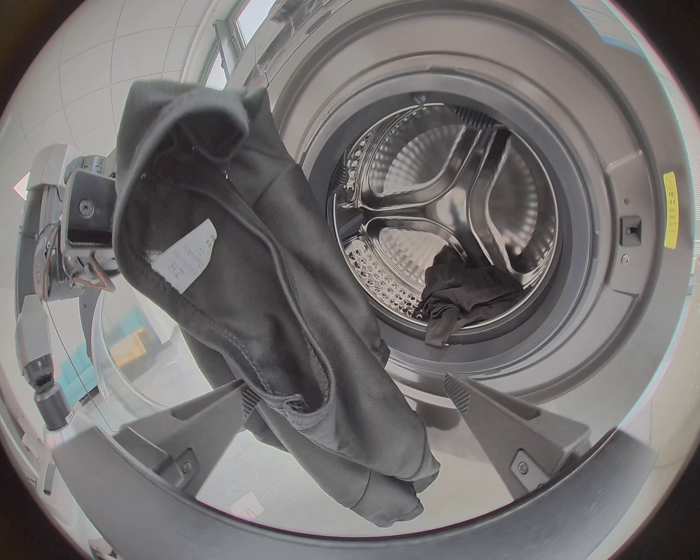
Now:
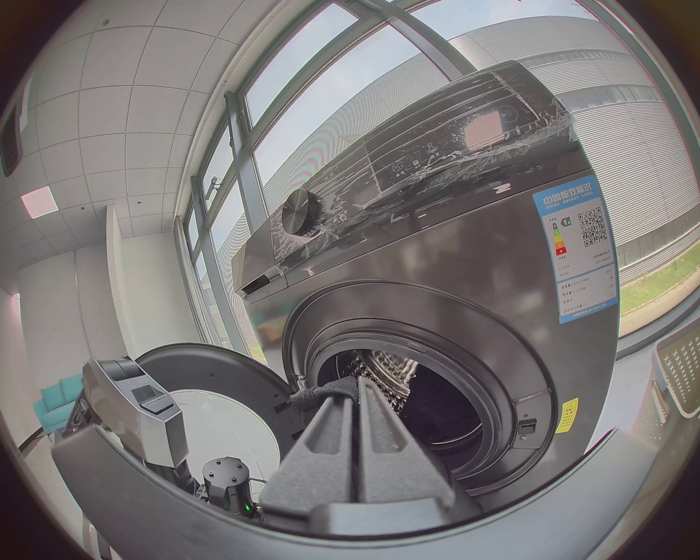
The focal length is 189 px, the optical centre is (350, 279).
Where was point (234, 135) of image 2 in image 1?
[226, 58]
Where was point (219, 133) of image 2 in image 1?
[210, 62]
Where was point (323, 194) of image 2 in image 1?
out of view
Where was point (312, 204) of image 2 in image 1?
out of view
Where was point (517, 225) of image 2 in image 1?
out of view
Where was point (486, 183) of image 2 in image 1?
out of view
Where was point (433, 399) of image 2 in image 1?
[458, 280]
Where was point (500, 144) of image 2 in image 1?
out of view
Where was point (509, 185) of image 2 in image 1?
out of view
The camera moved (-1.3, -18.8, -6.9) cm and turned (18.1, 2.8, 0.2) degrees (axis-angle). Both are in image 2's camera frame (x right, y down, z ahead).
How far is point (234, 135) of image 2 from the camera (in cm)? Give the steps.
Same point in image 1: (226, 58)
Lens distortion: too large to triangulate
Depth by eye: about 127.1 cm
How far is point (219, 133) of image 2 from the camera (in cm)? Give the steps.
Same point in image 1: (210, 62)
Lens distortion: too large to triangulate
Depth by eye: about 162.6 cm
